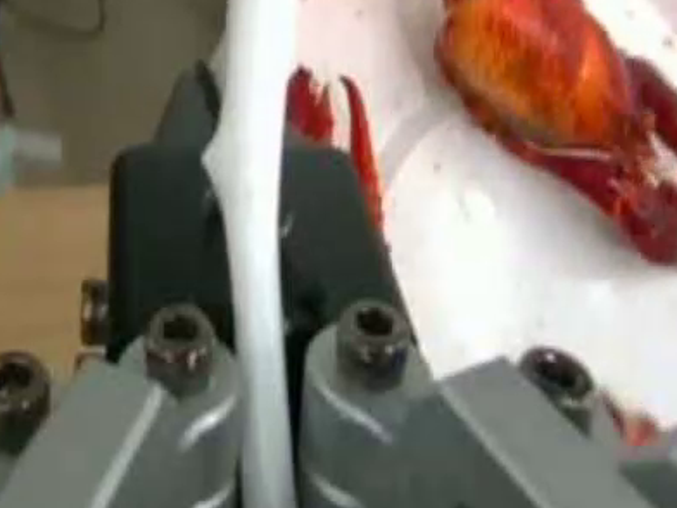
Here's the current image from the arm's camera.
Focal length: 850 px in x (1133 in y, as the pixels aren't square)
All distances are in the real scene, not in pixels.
What is the direct line distance between the spot at pixel <662, 97> and the spot at pixel <441, 144>?
2.7 inches
Give the depth of the spot at pixel <484, 28> relative to the camera.
8.5 inches
Camera distance of the spot at pixel <662, 97>?
9.9 inches
